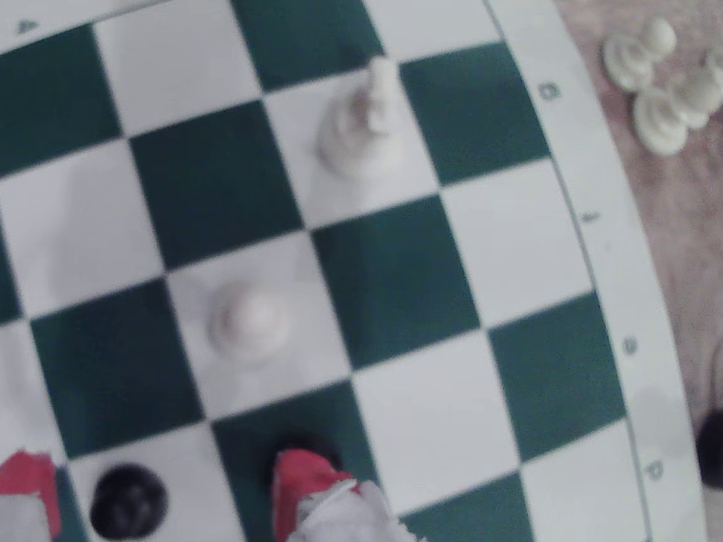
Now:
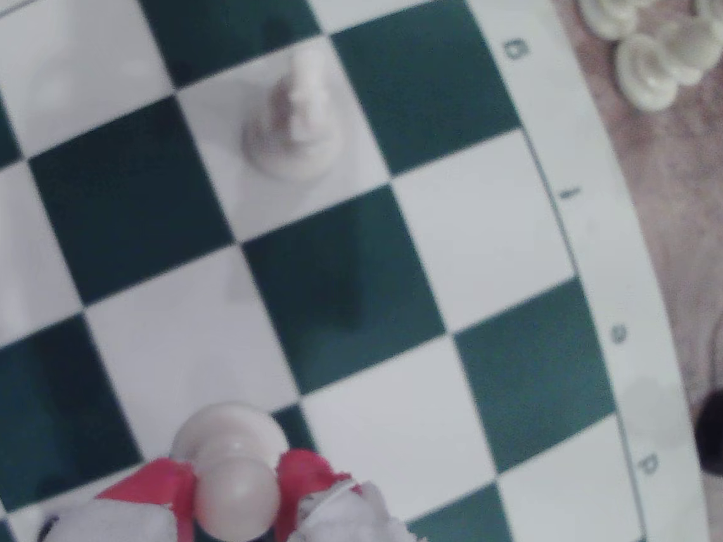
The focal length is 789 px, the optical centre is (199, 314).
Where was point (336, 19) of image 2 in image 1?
[400, 52]
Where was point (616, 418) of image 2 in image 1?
[626, 422]
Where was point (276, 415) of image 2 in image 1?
[329, 387]
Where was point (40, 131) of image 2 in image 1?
[141, 115]
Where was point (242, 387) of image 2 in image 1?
[301, 359]
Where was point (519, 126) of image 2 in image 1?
[550, 156]
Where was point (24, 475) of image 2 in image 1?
[89, 424]
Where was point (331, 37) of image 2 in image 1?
[397, 64]
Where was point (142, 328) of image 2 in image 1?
[215, 296]
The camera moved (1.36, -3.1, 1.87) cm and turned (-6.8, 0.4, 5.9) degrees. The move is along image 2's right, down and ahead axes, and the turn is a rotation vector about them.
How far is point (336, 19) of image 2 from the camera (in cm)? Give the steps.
Match in image 1: (400, 52)
Lens distortion: too large to triangulate
Estimated depth ≈ 16.9 cm
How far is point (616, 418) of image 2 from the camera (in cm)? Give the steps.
Match in image 1: (626, 422)
Lens distortion: too large to triangulate
Estimated depth ≈ 17.0 cm
